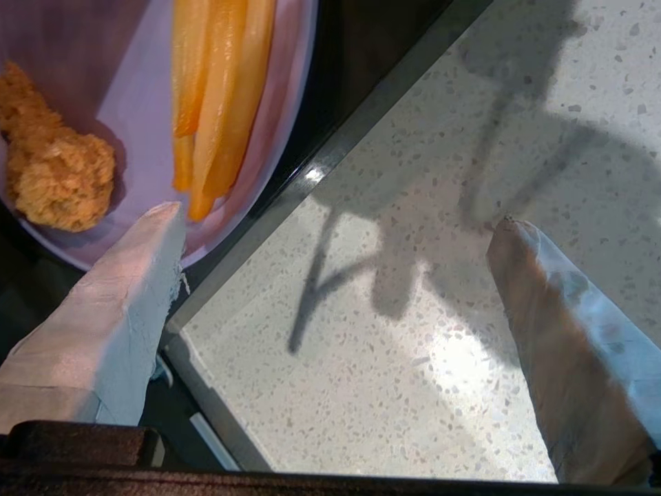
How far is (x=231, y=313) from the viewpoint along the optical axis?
0.26 metres

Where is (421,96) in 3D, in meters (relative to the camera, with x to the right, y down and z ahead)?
(0.036, -0.061, 0.183)

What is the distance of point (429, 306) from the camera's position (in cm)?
20.4

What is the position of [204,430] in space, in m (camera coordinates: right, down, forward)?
(-0.079, 0.114, 0.271)

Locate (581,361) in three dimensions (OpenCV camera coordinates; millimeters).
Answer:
(48, 22, 88)

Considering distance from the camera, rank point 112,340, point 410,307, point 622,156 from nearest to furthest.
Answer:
point 112,340 → point 622,156 → point 410,307

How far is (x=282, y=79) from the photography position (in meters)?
0.14

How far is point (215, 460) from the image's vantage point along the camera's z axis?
10.71 inches

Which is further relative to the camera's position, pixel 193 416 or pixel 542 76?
pixel 193 416

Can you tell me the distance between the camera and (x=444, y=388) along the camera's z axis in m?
0.21

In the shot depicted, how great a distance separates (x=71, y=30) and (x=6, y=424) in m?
0.18

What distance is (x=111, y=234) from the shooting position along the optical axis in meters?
0.19

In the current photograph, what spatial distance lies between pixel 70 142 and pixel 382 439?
0.677ft

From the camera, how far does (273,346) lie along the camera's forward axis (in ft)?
0.84

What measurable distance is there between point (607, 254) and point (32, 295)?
0.29 meters

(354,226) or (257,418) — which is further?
(257,418)

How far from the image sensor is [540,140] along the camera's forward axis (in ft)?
0.55

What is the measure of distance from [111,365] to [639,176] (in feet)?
0.56

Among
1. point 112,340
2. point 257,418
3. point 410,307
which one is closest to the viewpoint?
point 112,340

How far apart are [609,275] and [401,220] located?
0.08 meters

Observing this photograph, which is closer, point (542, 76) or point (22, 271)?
point (542, 76)

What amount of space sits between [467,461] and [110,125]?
0.23 metres

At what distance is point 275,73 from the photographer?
139mm
